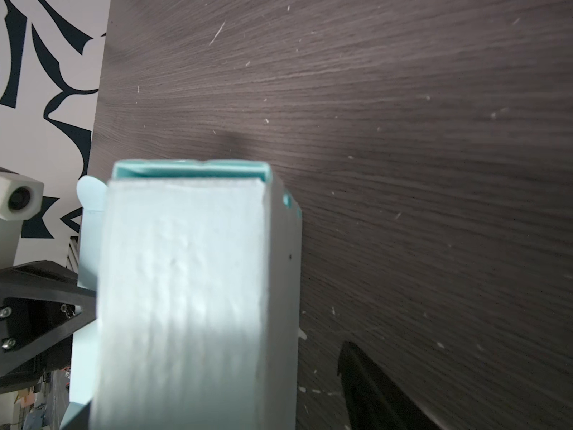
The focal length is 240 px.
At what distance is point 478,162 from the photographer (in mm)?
105

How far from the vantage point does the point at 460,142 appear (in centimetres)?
10.9

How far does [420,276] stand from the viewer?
113 mm

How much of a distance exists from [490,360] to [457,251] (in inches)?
1.46

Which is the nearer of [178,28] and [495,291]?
[495,291]

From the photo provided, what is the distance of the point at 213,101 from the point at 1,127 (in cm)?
56.7

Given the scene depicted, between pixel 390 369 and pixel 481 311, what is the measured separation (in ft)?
0.144

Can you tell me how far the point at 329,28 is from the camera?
0.148 meters

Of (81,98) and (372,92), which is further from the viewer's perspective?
(81,98)

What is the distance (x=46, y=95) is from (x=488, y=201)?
0.743m

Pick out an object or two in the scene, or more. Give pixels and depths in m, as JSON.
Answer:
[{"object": "raised wall", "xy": [181, 298], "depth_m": 0.053}]

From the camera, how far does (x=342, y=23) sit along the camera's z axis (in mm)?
143

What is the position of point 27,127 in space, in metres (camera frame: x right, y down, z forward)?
(-0.565, -0.180, 0.449)

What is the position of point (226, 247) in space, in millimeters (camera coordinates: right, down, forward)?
(-14, 7, 55)

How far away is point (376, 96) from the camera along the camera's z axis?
0.424 feet

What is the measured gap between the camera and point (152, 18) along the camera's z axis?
0.321 meters

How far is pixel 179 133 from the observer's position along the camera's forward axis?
24.7 cm

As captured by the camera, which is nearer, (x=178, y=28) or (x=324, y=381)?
(x=324, y=381)
